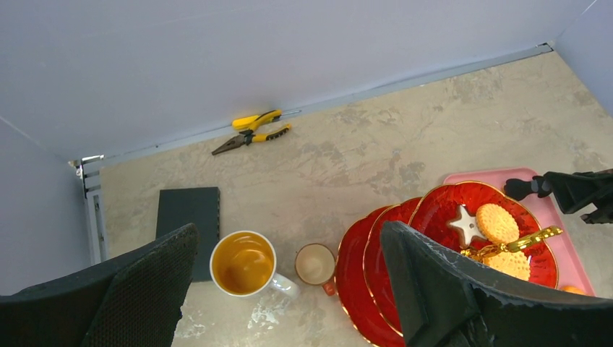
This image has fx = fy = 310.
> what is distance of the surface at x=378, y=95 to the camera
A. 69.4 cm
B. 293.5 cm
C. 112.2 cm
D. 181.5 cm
A. 69.4 cm
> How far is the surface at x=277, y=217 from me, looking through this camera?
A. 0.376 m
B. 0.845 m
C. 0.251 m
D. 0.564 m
D. 0.564 m
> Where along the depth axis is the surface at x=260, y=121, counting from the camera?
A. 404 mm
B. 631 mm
B. 631 mm
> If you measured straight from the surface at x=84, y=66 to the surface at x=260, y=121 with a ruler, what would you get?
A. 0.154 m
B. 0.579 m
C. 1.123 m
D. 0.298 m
D. 0.298 m
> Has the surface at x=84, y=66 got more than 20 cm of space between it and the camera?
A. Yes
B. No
A. Yes
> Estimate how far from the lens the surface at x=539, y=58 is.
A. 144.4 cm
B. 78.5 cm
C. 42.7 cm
B. 78.5 cm
